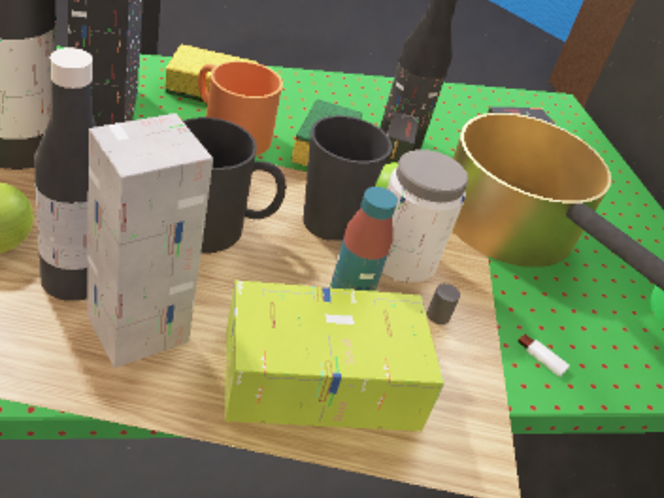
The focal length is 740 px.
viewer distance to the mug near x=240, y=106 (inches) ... 32.9
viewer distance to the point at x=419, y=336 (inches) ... 25.0
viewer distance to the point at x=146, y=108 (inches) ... 36.2
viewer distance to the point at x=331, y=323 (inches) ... 24.6
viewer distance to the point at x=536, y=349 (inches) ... 29.0
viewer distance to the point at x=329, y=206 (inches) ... 30.2
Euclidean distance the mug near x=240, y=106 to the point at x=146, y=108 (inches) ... 6.1
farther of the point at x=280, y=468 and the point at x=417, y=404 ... point at x=280, y=468
